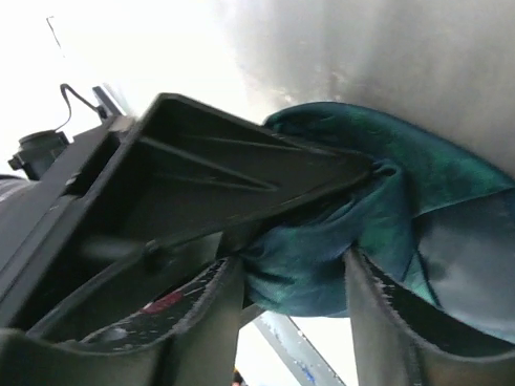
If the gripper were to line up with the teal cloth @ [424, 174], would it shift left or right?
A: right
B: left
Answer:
A
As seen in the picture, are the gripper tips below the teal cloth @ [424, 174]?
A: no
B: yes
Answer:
B
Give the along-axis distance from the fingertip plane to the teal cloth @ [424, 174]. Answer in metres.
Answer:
0.011 m
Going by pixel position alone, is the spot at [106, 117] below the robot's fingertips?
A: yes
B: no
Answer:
B
